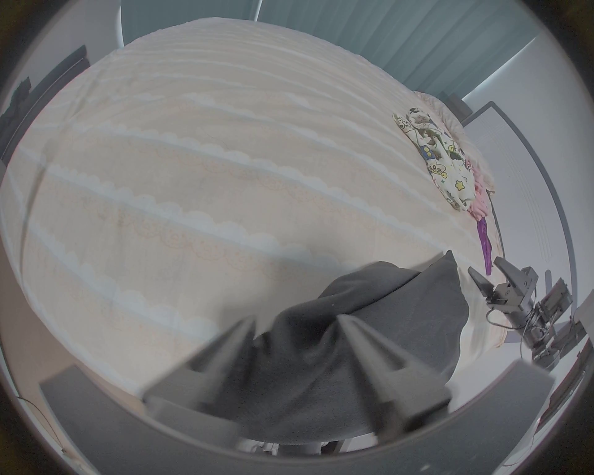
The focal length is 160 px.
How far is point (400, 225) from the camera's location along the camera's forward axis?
194mm

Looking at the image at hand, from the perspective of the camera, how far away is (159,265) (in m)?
0.10

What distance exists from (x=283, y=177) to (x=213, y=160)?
0.241 feet

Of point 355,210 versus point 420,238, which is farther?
point 420,238

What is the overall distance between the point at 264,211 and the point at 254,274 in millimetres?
55

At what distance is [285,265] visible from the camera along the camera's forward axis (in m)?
0.13

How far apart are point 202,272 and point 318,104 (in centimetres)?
29.2

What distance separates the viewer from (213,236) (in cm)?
12.0

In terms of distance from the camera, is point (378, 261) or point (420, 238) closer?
point (378, 261)

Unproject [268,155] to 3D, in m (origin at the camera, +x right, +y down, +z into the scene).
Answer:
(-0.030, -0.087, 0.158)

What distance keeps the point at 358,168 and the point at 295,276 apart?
0.533ft

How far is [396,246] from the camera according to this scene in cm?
18.1

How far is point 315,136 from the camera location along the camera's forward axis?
0.19 meters

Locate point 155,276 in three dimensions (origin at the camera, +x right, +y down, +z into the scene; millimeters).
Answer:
(-107, 30, 95)

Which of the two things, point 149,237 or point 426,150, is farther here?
point 426,150

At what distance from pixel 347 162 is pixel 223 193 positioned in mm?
155

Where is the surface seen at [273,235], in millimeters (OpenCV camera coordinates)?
(-20, -2, 136)

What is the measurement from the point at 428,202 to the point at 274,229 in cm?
28.6

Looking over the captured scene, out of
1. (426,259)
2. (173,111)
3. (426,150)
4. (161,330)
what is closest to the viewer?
(161,330)

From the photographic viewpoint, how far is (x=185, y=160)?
5.08 inches

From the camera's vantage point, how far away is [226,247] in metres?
0.12

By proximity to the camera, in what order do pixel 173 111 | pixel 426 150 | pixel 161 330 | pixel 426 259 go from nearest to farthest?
pixel 161 330, pixel 173 111, pixel 426 259, pixel 426 150

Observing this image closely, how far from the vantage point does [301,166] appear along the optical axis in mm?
167
